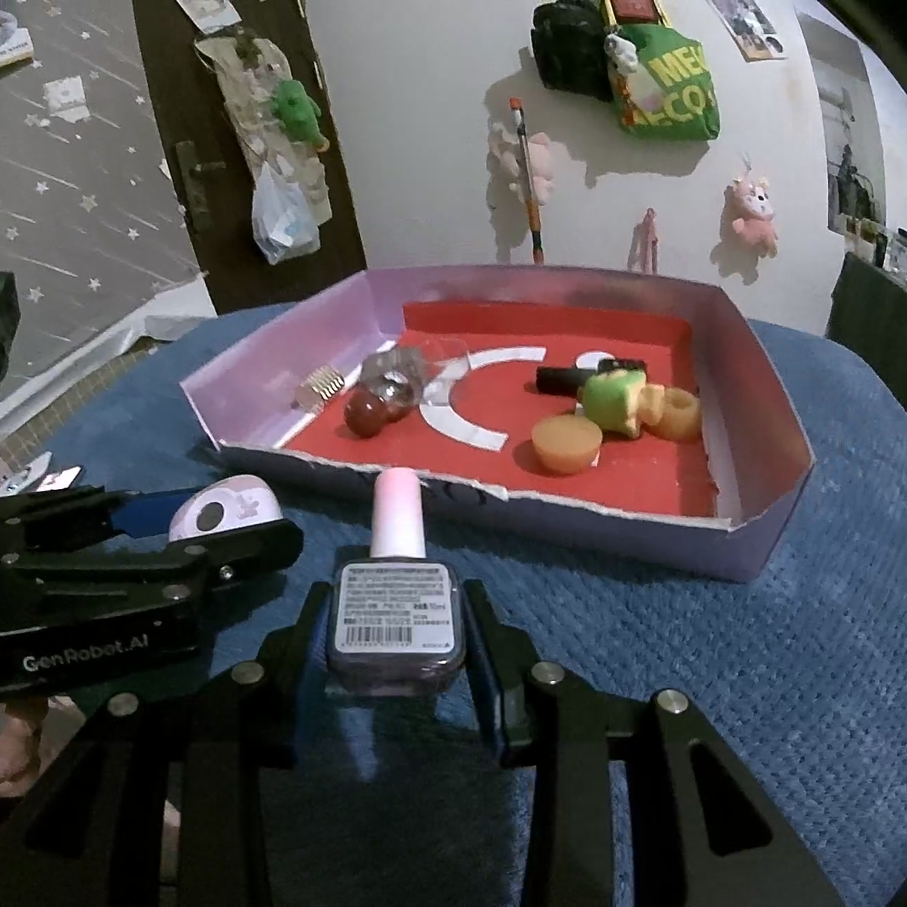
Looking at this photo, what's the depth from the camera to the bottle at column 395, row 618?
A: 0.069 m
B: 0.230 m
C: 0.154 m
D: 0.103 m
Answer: D: 0.103 m
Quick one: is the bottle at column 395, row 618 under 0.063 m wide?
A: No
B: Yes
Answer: B: Yes
